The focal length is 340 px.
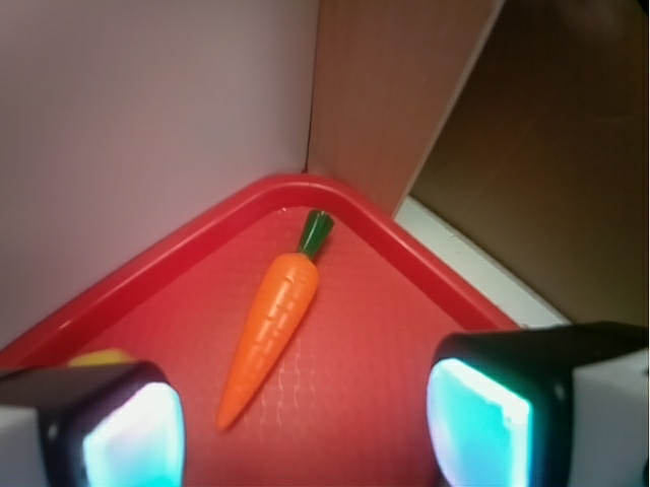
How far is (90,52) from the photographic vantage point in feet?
0.38

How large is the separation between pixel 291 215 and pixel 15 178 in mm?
152

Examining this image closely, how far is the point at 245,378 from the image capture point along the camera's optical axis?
17.2 centimetres

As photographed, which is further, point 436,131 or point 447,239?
point 447,239

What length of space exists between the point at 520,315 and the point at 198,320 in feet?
0.67

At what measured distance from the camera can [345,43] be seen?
0.16 metres

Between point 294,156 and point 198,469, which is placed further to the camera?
point 294,156

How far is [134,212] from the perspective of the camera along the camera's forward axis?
181 millimetres

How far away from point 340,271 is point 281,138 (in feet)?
0.31

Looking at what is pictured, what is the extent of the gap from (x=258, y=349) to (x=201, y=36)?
0.15 m

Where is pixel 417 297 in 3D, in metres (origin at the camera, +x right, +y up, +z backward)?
(0.068, -0.031, -0.208)

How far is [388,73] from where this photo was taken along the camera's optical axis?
151mm

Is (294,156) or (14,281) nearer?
(14,281)

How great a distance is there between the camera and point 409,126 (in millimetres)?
162

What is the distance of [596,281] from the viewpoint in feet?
0.61

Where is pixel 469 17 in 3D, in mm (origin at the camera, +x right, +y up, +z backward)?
(58, 83, -113)

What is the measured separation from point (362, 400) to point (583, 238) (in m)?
0.15

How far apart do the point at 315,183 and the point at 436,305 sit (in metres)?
0.11

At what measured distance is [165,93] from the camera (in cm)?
14.7

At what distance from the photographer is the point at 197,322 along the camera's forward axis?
0.20 m

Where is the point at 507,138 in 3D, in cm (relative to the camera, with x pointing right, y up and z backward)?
(10.8, 6.0, -17.7)
